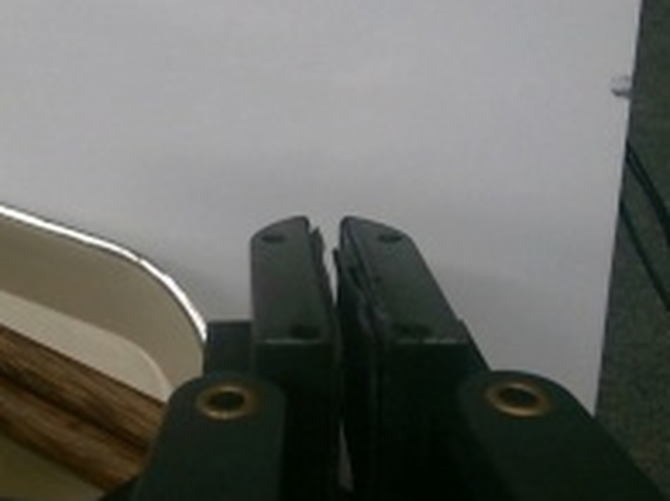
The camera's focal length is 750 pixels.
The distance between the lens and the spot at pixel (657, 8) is 107.5cm.
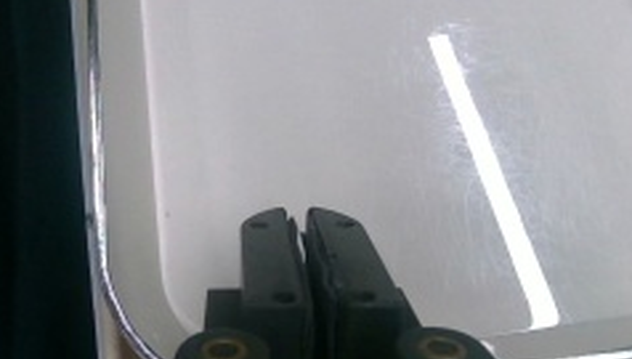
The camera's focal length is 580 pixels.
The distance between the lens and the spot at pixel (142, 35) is 14.4cm.
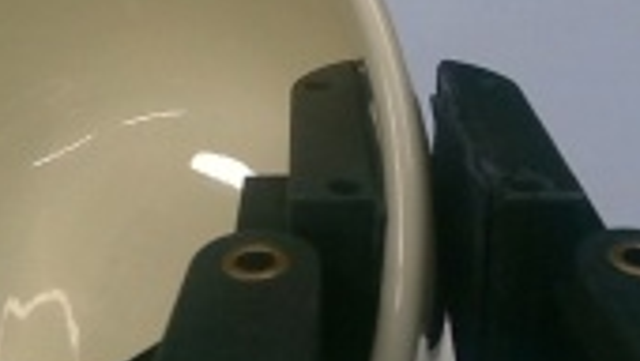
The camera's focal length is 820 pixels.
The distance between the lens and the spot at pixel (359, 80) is 9.7cm.
